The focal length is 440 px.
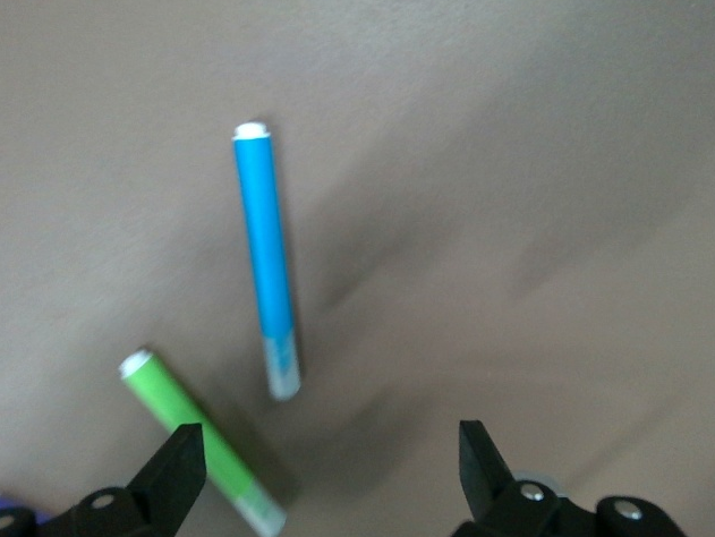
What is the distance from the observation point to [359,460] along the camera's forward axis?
0.25 metres

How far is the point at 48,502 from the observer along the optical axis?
9.94 inches

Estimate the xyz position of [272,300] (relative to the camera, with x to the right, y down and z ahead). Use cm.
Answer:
(-4.0, 1.5, 20.9)

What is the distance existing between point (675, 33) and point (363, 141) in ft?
0.47

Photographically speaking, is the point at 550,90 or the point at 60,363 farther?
the point at 60,363

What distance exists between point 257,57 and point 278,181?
53mm

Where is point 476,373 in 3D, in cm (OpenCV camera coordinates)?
(6.5, 5.7, 23.7)

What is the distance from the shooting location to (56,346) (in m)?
0.22

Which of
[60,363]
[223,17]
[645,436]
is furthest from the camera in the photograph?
[645,436]

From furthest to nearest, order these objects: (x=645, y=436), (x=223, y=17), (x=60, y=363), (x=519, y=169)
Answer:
(x=645, y=436) → (x=60, y=363) → (x=519, y=169) → (x=223, y=17)

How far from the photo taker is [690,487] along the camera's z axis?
0.876ft

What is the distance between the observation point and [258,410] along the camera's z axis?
0.24 metres

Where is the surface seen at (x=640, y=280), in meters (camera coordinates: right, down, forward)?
(0.146, 0.006, 0.224)

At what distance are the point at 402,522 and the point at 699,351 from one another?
0.648 feet

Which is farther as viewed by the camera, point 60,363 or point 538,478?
point 538,478

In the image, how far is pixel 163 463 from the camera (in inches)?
4.78

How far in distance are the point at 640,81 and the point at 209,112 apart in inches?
7.59

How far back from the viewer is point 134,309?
219 millimetres

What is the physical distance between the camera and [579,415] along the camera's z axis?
24.8 cm

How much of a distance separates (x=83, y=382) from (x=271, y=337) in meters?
0.11

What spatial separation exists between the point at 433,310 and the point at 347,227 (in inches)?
2.44

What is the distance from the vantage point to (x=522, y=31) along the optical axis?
18.6cm

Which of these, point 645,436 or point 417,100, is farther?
point 645,436
